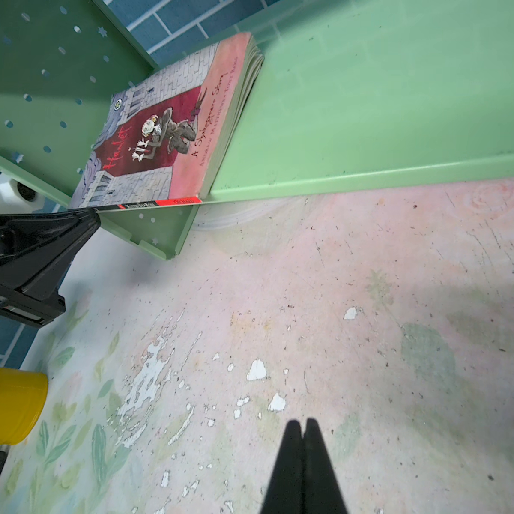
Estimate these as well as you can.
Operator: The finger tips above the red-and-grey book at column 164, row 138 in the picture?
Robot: No.
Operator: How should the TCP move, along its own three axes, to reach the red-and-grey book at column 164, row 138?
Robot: 4.2 in left; 2.8 in up; 7.7 in forward.
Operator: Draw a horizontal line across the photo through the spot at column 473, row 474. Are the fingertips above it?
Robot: Yes.
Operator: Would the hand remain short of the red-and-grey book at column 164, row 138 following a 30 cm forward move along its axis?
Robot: no
